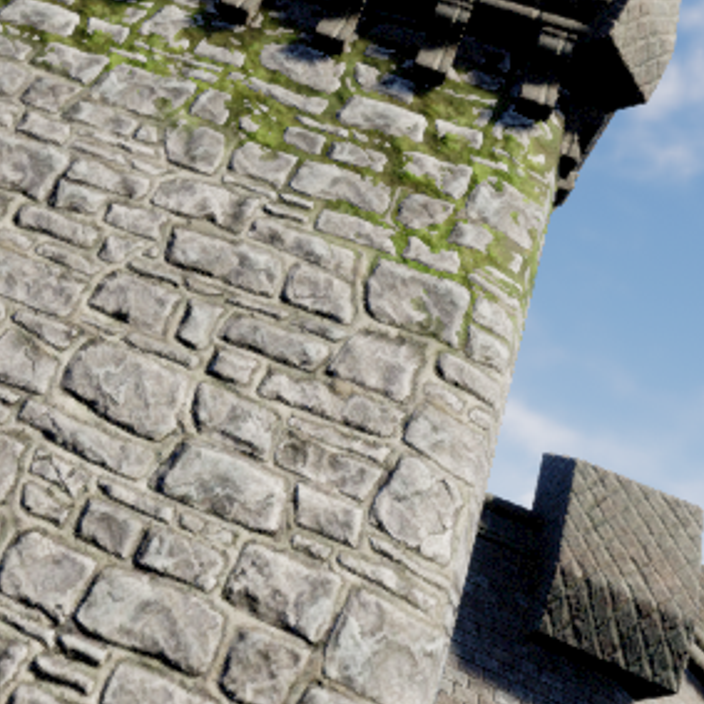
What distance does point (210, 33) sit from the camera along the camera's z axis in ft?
23.8

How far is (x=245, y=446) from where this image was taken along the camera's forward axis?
5585 mm

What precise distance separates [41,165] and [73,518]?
296cm

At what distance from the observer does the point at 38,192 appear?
617 cm

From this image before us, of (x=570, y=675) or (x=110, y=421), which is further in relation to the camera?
(x=570, y=675)

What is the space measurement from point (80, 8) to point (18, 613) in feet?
17.9

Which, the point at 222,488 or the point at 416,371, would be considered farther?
the point at 416,371

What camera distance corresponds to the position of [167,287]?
6001mm

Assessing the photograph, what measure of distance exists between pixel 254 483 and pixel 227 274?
1.62m

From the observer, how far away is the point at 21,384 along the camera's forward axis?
5.47 metres

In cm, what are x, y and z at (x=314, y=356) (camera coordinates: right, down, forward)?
(-30, 1, 597)

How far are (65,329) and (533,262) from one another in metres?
3.97

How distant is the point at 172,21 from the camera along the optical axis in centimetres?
727

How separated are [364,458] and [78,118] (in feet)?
12.4

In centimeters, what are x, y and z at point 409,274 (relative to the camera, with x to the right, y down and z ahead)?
(43, -64, 642)

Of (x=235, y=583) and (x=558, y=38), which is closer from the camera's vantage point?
(x=235, y=583)

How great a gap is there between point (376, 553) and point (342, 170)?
312 cm

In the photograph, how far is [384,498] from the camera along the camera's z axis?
18.4ft

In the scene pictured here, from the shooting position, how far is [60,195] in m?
6.19

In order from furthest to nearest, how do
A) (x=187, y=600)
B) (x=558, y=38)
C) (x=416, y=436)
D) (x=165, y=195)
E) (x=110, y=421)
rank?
(x=558, y=38)
(x=165, y=195)
(x=416, y=436)
(x=110, y=421)
(x=187, y=600)

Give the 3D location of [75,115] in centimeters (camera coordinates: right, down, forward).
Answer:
(-245, -209, 657)

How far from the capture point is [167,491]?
5360mm

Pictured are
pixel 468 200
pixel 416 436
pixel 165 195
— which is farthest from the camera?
pixel 468 200
